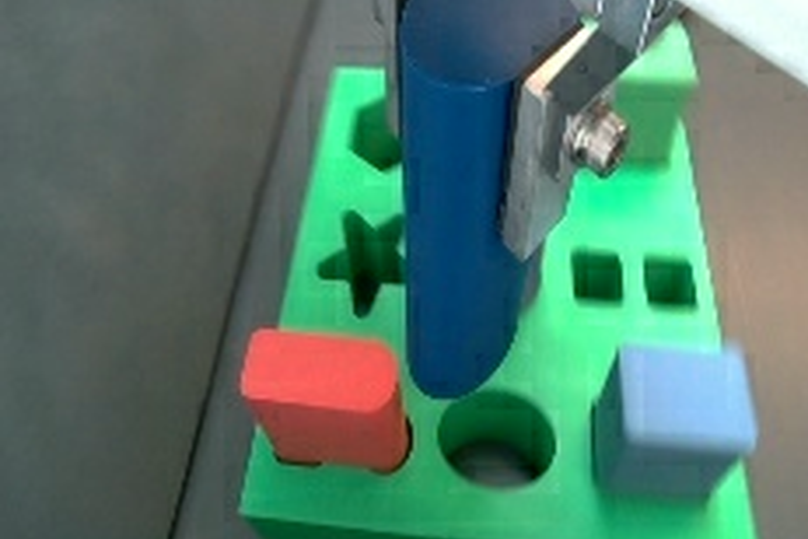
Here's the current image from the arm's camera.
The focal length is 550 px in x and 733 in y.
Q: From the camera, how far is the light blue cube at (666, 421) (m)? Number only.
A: 0.208
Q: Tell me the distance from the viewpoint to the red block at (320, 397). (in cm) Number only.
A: 21.6
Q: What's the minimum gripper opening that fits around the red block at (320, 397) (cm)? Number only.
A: 6.3
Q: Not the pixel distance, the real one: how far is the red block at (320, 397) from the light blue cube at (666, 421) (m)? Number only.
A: 0.134
